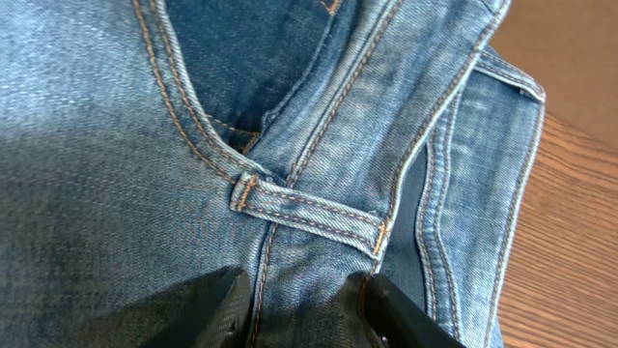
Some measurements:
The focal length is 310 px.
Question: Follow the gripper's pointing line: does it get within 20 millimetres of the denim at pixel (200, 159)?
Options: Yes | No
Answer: No

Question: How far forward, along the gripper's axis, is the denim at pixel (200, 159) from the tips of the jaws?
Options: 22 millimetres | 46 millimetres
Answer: 22 millimetres

